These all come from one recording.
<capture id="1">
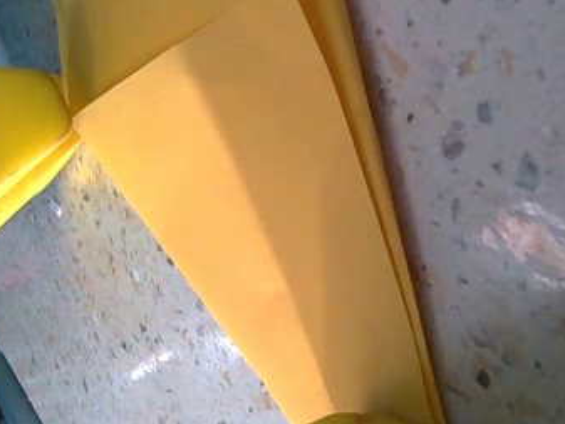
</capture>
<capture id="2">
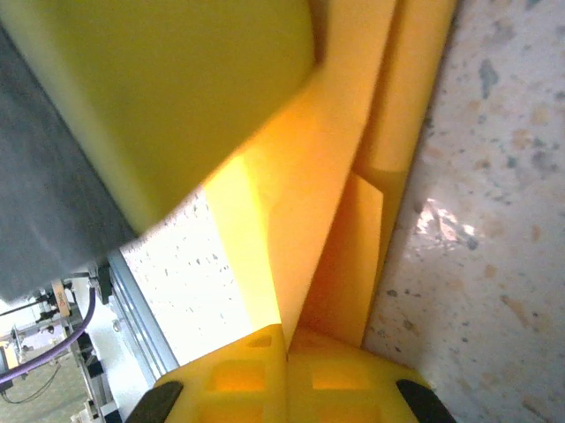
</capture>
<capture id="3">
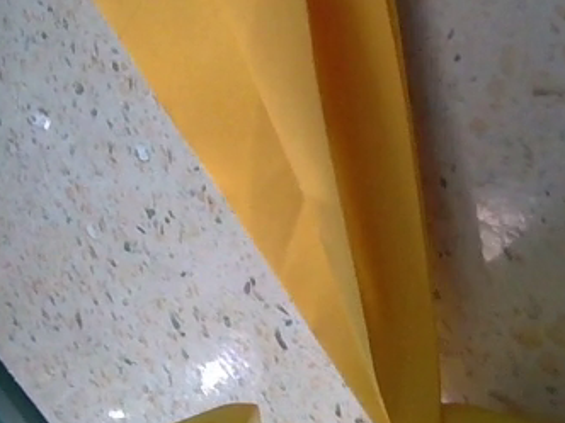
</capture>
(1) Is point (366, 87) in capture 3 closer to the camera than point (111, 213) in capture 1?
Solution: Yes
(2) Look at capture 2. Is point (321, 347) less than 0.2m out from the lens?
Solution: Yes
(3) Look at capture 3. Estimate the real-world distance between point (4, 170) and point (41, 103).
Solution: 0.047m
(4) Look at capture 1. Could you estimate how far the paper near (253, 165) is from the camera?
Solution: 0.100m
